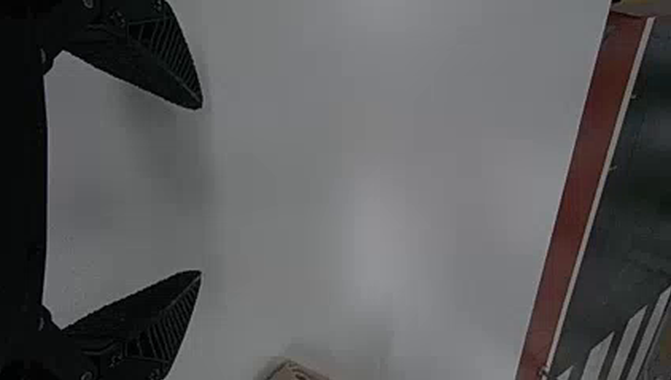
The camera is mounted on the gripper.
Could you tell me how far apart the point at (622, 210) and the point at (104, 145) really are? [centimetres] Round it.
374 centimetres.

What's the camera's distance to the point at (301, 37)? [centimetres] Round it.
21 centimetres.

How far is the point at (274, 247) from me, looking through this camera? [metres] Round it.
0.24 metres.

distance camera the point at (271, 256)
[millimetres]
245 millimetres.

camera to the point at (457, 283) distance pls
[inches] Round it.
15 inches.

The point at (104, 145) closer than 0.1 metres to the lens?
No.

